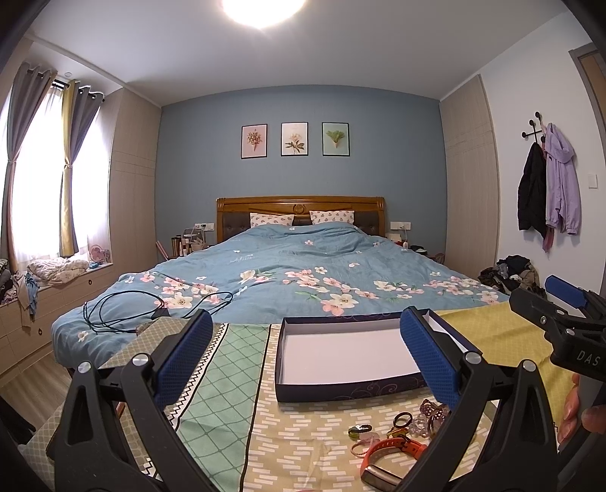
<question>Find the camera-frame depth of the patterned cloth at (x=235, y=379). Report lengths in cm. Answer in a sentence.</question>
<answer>The patterned cloth at (x=235, y=379) has a depth from the camera of 27.2 cm.</answer>
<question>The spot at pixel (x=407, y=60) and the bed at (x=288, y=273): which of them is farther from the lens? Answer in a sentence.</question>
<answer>In terms of distance to the camera, between the spot at pixel (x=407, y=60) and the bed at (x=288, y=273) the larger belongs to the spot at pixel (x=407, y=60).</answer>
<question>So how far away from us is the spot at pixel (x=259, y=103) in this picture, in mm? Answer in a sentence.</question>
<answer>The spot at pixel (x=259, y=103) has a depth from the camera of 2321 mm.</answer>
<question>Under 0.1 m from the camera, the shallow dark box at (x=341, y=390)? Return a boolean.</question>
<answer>False</answer>
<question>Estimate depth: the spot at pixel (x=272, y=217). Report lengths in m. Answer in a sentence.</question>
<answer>From where the picture was taken, the spot at pixel (x=272, y=217) is about 2.270 m away.</answer>
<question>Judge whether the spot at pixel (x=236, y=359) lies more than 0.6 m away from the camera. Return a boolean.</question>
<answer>False</answer>
